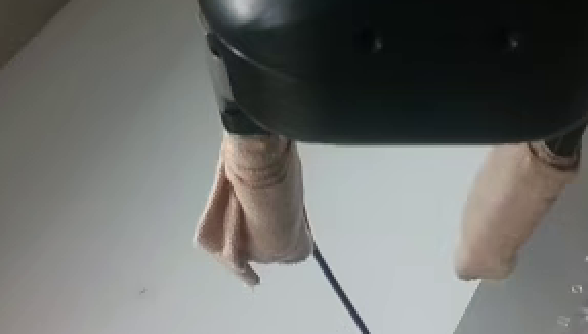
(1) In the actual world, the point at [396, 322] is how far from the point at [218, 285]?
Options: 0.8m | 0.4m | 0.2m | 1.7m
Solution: 0.4m
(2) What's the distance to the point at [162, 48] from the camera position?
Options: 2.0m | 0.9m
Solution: 2.0m
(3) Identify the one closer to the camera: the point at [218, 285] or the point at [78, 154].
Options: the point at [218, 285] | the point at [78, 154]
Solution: the point at [218, 285]
